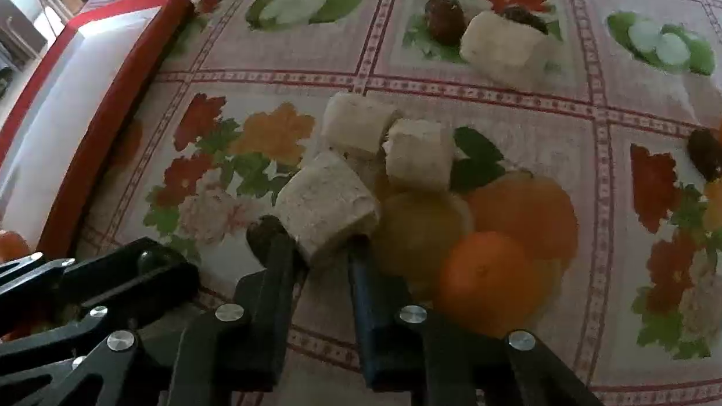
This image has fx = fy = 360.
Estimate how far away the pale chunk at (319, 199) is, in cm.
13.0
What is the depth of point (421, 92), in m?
0.162
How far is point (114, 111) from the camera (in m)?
0.207
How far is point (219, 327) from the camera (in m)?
0.072
